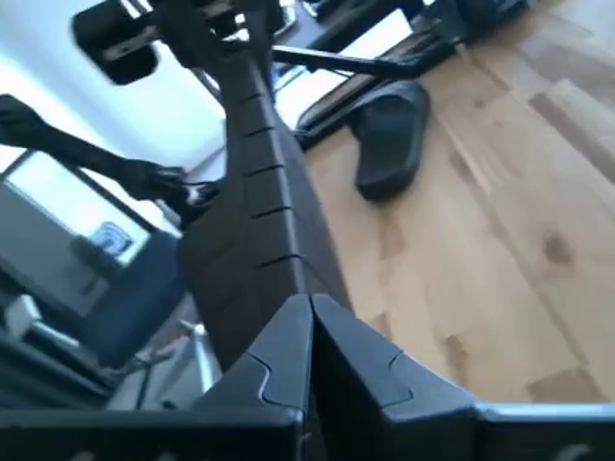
measured distance the surface at (49, 288) to the surface at (476, 259): 173.5 centimeters.
range to the surface at (476, 259): 44.0 centimeters.
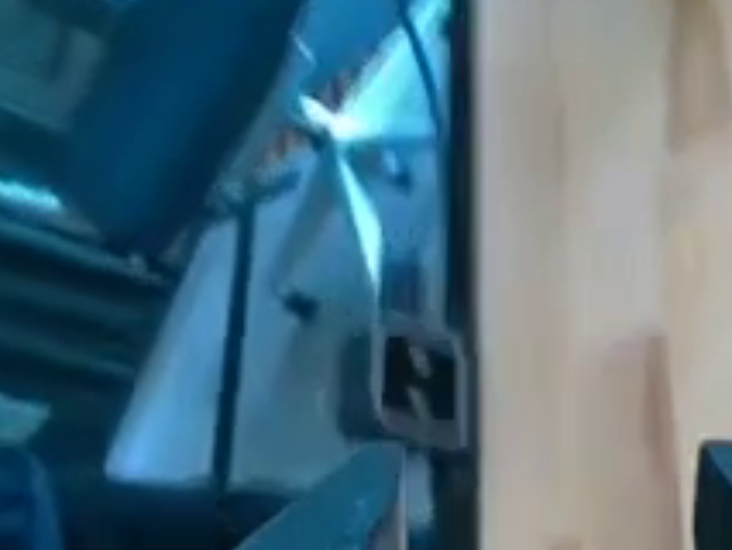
measured distance the surface at (314, 118) to the surface at (506, 403): 164.0 centimeters.
range to the surface at (314, 118): 204.1 centimeters.
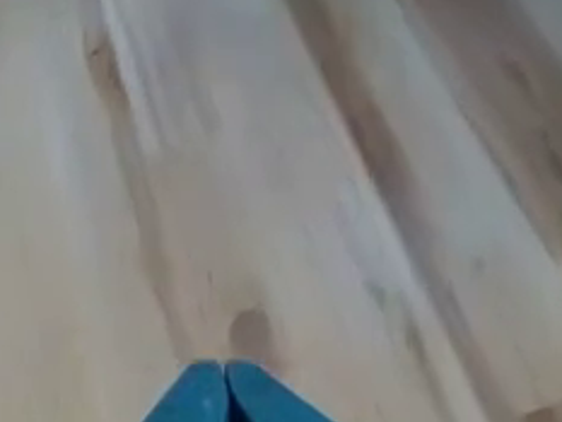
measured distance the surface at (182, 288) to the surface at (42, 225): 8.2 centimeters.
range to the surface at (51, 372): 30.9 centimeters.
